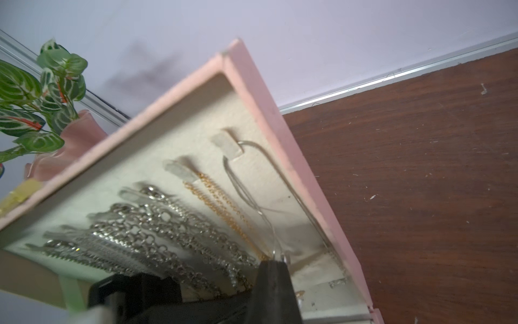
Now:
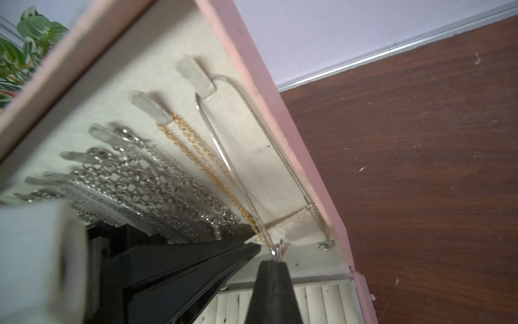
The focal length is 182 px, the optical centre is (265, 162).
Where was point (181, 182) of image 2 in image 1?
[201, 231]
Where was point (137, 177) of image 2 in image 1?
[157, 228]
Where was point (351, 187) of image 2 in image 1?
[363, 216]
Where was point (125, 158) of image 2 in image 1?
[149, 213]
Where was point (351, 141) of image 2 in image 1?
[361, 168]
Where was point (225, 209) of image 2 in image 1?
[241, 252]
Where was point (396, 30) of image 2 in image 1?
[401, 58]
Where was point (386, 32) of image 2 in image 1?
[390, 59]
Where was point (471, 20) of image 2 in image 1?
[474, 50]
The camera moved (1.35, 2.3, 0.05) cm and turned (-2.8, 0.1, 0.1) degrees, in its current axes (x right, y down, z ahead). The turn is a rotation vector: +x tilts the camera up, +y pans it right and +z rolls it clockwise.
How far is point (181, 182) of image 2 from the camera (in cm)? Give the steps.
Same point in image 1: (201, 231)
Lens distortion: small
Corrected for the turn = (201, 231) rotated by (2.8, -0.1, -0.1) degrees = (202, 221)
Parallax in y = 221 - 182 = 39 px
Pixels from centre = 221 - 162 = 59 px
Depth = (focal length * move down - pixels from centre * move ahead) / parallax = (182 * 2.3 - 59 * 0.05) / 39 = (418.6 - 2.95) / 39 = 415.65 / 39 = 10.7 cm
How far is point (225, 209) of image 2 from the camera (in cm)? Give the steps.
Same point in image 1: (241, 252)
Lens distortion: small, but non-square pixels can throw off triangulation
Estimated depth ~ 13.6 cm
